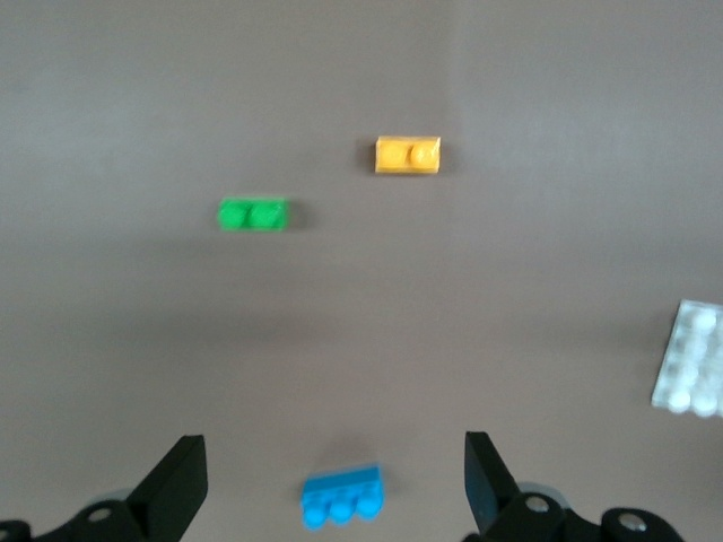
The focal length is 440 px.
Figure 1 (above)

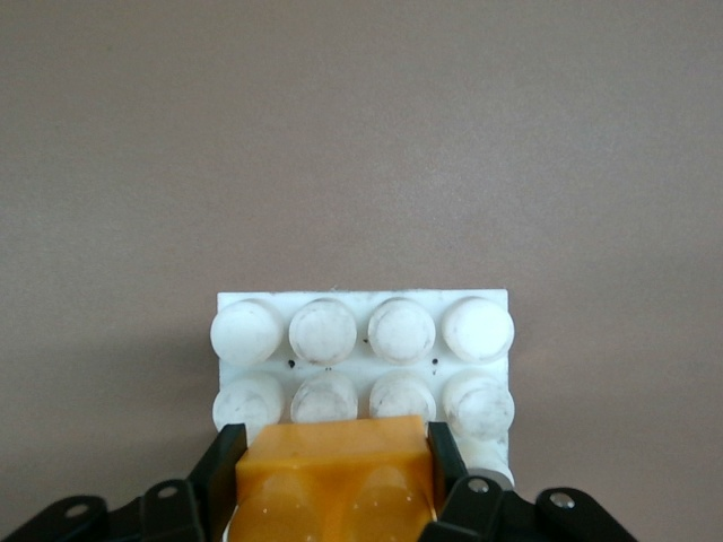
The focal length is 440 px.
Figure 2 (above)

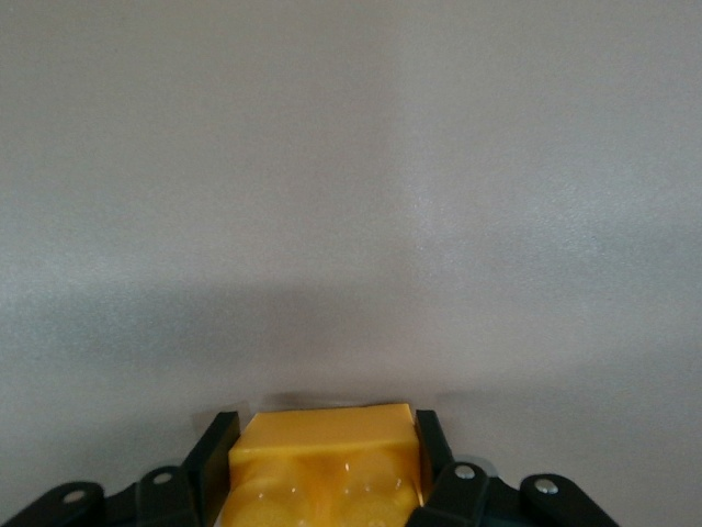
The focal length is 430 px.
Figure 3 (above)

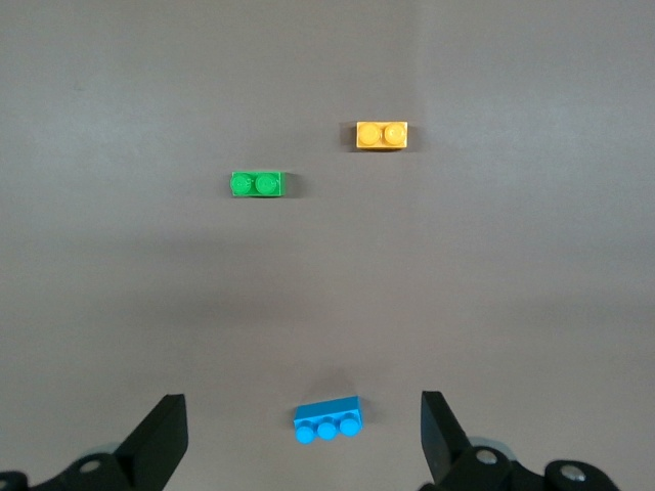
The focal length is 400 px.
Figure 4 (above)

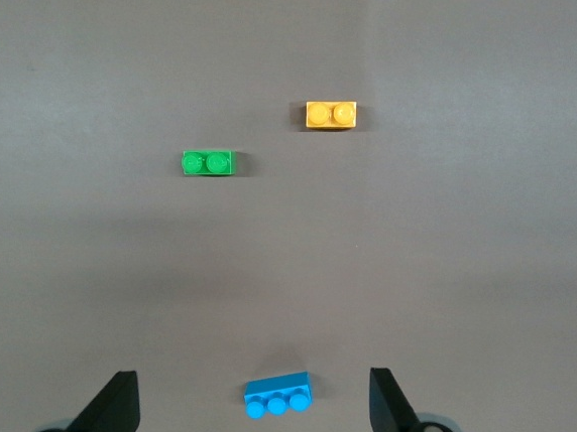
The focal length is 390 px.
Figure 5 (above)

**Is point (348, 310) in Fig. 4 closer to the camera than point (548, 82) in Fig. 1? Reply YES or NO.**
NO

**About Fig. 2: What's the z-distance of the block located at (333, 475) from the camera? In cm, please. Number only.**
12.9

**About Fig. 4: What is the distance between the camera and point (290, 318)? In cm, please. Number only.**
57.5

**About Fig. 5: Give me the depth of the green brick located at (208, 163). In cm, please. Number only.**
49.2

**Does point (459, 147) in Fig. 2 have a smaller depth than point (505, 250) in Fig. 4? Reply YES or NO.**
YES

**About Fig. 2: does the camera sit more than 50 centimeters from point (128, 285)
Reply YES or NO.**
NO

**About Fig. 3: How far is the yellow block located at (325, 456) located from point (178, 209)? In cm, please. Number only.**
11.1

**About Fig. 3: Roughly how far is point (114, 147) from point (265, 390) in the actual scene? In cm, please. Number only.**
11.7

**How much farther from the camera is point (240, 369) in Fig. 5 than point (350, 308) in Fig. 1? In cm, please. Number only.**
8.1

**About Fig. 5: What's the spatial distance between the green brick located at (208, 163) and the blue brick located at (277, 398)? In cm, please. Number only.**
33.5

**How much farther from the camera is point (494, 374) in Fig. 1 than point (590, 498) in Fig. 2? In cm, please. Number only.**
41.5

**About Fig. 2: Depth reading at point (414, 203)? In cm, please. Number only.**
19.5

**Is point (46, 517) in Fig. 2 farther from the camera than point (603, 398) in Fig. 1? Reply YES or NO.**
NO

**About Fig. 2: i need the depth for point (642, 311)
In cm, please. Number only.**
19.6

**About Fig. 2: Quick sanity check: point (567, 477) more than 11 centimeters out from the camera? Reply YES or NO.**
YES

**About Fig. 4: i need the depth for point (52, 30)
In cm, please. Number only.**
52.6

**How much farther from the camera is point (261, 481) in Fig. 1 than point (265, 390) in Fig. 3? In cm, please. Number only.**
37.8

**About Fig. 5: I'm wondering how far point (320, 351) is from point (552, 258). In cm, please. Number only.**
35.3

